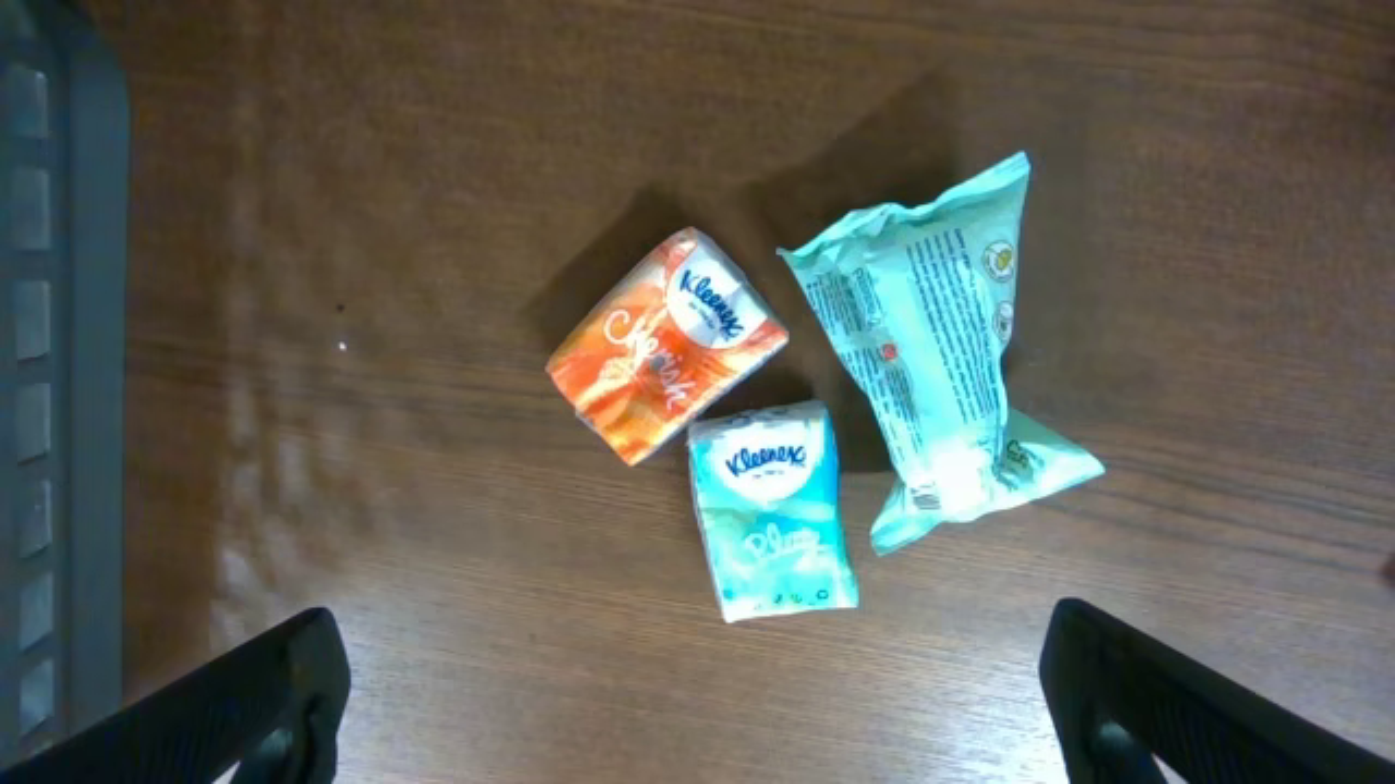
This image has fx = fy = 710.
Width of the orange Kleenex pack at pixel column 681, row 329 greater than 30 mm? Answer yes or no.
Yes.
Width of the teal Kleenex pack at pixel column 763, row 454 greater than 20 mm? Answer yes or no.
Yes.
The teal Kleenex pack at pixel column 763, row 454: how long? Use millimeters. Digits only.
75
